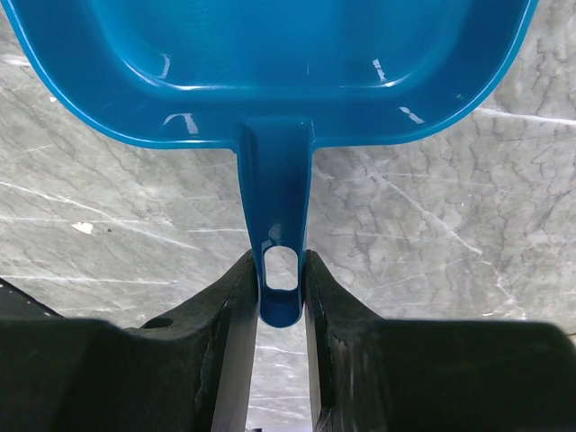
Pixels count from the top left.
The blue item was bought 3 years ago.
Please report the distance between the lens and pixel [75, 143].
Roughly 0.135m from the viewpoint.
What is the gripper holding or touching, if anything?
The handle of a blue dustpan
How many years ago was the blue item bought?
3 years
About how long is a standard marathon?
A marathon is about 42.2 kilometres long.
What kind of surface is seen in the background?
It is a grey, marble-patterned surface with pale veins.
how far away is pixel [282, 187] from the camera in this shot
Around 0.106m.
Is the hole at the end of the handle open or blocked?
Open
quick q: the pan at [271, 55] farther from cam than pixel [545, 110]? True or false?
False
